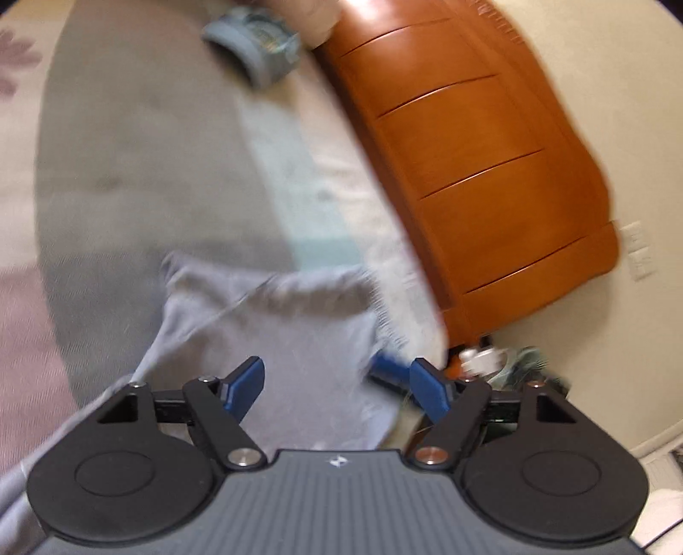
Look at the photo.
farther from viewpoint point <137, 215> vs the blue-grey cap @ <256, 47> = The blue-grey cap @ <256, 47>
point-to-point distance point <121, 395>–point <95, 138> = 183 millimetres
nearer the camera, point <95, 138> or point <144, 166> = Point <95, 138>
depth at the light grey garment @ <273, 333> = 243 millimetres
